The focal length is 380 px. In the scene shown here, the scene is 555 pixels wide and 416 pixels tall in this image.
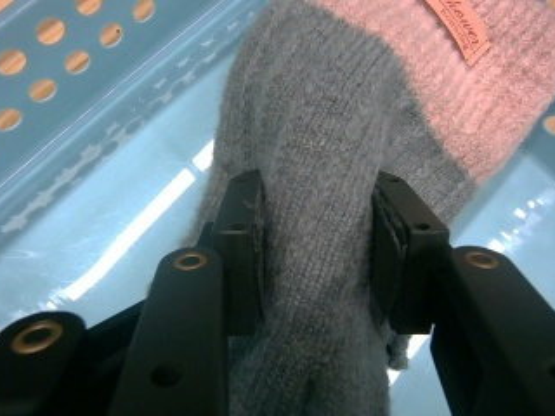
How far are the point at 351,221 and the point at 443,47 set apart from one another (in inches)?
2.55

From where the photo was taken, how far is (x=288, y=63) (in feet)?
0.339

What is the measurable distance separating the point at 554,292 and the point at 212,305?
155 mm

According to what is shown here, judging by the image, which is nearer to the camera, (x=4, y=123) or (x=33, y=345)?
(x=33, y=345)

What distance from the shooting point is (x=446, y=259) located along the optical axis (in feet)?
0.242

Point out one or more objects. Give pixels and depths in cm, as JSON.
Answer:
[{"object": "grey knitted sock", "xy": [313, 215], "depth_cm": 8.9}, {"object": "small sewn label", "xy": [458, 30], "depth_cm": 11.3}, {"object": "pink ribbed cuff", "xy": [486, 77], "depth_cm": 11.5}]

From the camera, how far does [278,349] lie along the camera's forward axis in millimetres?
89

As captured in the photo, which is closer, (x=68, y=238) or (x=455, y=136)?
(x=455, y=136)

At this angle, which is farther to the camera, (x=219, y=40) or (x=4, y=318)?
(x=219, y=40)

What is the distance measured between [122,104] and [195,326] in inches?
5.22

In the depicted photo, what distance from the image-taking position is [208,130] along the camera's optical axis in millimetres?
161

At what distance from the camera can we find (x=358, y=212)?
9.0cm

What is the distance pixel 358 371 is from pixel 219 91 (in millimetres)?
126

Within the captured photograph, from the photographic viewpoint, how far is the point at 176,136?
0.527 feet

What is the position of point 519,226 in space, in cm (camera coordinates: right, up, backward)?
(10.3, -0.8, -15.6)

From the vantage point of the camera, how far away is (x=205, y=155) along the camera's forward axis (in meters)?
0.159

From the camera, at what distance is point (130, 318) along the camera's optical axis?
7.0 cm

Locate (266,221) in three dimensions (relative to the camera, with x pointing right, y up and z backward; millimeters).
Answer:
(-3, -3, -93)
